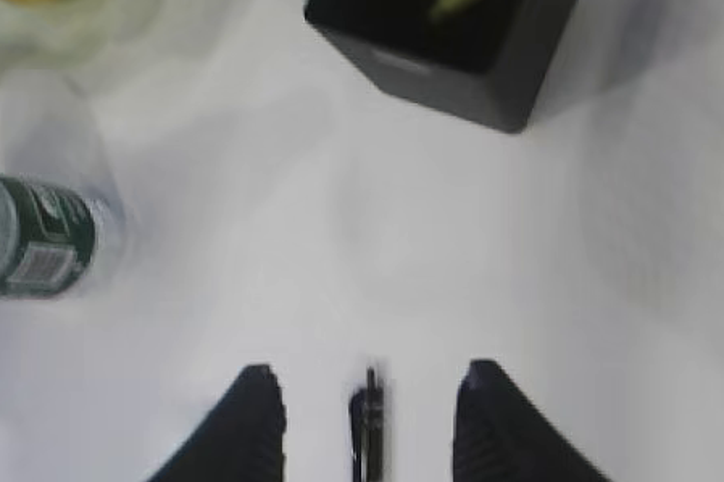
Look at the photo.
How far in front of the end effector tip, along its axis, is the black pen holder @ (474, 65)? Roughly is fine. Along where the gripper points, the separation between its tips and the black pen holder @ (474, 65) is 17 cm.
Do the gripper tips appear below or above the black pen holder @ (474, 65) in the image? In the image, the gripper tips are below the black pen holder @ (474, 65).
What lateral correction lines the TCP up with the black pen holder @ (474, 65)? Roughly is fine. To line the gripper up with the black pen holder @ (474, 65), it needs to move 4 cm to the right.
